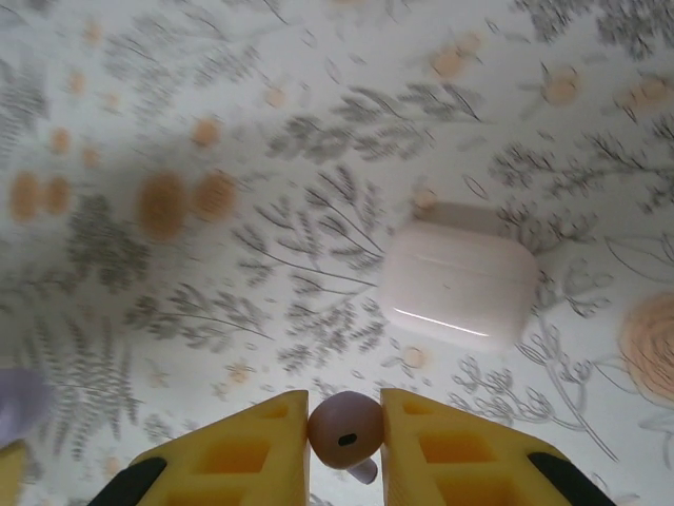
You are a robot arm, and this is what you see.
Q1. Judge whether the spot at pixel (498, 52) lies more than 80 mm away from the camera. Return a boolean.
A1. true

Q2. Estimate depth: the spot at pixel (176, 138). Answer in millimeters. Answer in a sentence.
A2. The range from the camera to the spot at pixel (176, 138) is 246 mm.

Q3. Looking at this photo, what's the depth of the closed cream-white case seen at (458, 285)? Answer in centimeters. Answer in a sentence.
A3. From the viewpoint of this photo, the closed cream-white case seen at (458, 285) is 15.3 cm away.

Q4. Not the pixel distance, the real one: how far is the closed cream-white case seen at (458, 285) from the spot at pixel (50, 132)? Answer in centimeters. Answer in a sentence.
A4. Between the closed cream-white case seen at (458, 285) and the spot at pixel (50, 132), the distance is 31.5 cm.

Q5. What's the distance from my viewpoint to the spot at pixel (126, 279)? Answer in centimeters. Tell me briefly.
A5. The spot at pixel (126, 279) sits 25.9 cm from the camera.

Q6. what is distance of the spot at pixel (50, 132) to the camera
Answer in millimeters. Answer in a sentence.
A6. The camera is separated from the spot at pixel (50, 132) by 301 mm.

